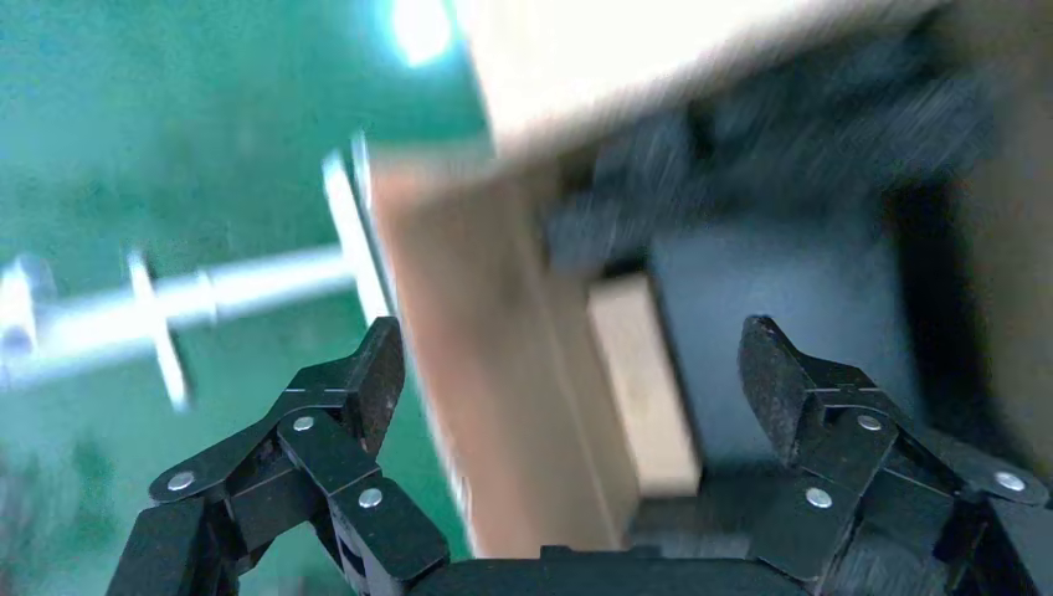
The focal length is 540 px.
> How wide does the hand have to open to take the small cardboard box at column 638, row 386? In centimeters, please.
Approximately 5.0 centimetres.
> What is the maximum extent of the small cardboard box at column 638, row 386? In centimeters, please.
Approximately 18.8 centimetres.
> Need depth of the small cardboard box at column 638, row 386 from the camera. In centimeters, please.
Approximately 43.3 centimetres.
